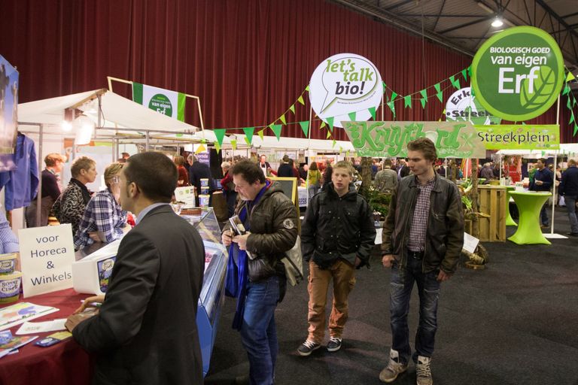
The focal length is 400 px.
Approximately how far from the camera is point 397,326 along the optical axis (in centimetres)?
252

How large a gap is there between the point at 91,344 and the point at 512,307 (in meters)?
4.01

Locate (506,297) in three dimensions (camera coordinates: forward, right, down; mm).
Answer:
(4266, 2293, 1109)

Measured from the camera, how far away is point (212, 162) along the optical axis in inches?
386

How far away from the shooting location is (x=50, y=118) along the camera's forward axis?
429 cm

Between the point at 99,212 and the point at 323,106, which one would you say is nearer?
the point at 99,212

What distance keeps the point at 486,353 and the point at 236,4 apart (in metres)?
10.2

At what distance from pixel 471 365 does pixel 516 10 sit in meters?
15.6

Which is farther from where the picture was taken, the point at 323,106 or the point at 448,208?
the point at 323,106

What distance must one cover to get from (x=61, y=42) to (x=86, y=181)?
594 centimetres

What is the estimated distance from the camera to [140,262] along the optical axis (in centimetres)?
111

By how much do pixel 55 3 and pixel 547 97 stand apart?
8.34m

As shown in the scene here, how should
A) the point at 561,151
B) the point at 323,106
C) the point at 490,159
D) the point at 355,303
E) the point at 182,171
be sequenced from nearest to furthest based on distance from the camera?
the point at 355,303 < the point at 323,106 < the point at 182,171 < the point at 561,151 < the point at 490,159

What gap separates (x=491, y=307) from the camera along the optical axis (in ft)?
12.9

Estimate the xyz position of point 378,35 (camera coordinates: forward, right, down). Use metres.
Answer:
(14.83, 3.30, -5.76)

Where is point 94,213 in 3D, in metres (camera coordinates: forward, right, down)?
(2.67, -1.29, 0.14)

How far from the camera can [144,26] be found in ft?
29.3

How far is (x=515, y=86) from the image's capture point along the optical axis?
4883 millimetres

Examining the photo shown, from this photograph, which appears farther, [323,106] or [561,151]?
[561,151]

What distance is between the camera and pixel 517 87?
489 cm

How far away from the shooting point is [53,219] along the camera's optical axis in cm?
352

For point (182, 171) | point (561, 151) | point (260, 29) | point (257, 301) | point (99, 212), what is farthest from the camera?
point (561, 151)

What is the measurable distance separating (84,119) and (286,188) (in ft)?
8.35
